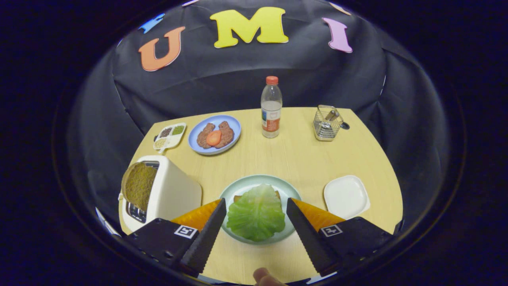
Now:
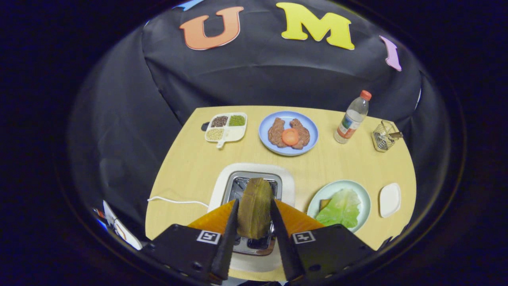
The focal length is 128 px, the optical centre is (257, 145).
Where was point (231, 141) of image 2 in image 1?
[170, 147]
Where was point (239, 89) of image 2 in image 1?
[185, 102]
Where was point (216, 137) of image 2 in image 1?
[160, 145]
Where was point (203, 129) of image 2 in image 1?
[154, 140]
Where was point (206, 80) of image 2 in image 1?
[160, 97]
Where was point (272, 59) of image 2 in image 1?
[207, 70]
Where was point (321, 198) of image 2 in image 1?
[234, 194]
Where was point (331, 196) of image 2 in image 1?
[248, 192]
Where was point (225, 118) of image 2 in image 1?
[170, 129]
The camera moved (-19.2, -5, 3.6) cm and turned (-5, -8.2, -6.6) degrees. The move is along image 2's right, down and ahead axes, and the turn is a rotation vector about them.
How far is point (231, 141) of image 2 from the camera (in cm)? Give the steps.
Same point in image 1: (170, 147)
Lens distortion: too large to triangulate
Estimated depth: about 44.4 cm
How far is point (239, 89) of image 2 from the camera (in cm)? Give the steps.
Same point in image 1: (185, 102)
Lens distortion: too large to triangulate
Estimated depth: about 59.0 cm
